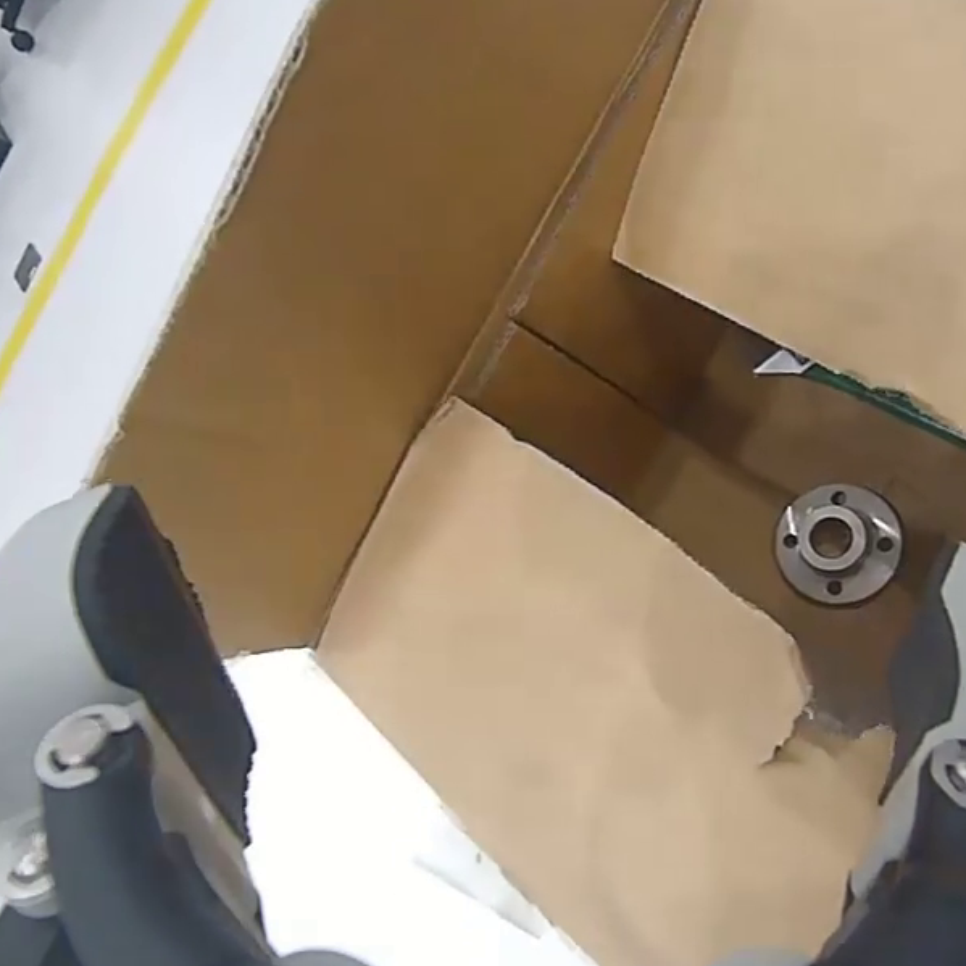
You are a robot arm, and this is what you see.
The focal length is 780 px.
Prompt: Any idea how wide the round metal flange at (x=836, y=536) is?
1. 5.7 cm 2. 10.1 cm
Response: 1

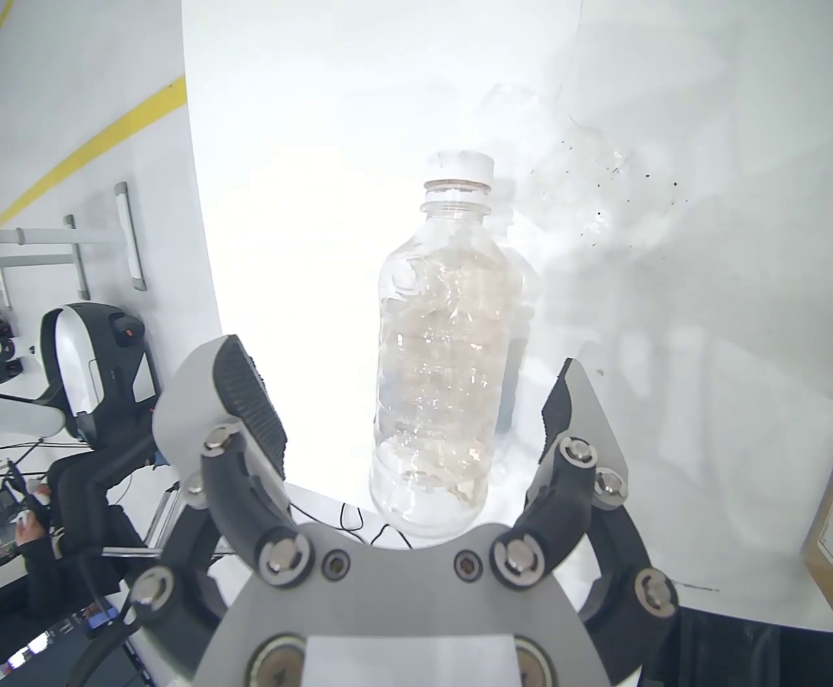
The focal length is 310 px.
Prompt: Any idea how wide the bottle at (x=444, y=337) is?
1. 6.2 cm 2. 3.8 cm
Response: 1

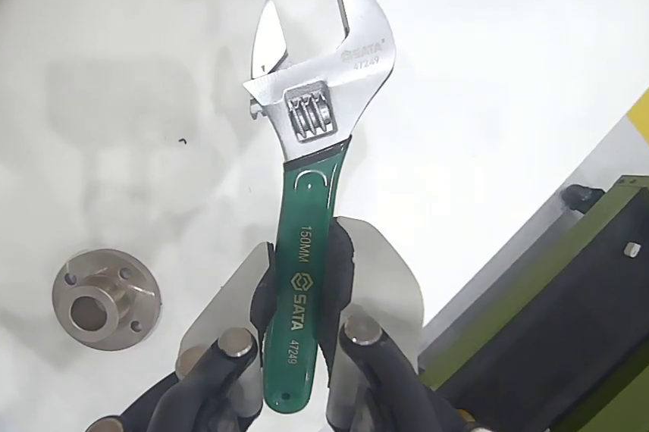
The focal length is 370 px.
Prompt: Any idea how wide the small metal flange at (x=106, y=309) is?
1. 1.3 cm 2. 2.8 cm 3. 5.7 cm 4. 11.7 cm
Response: 3

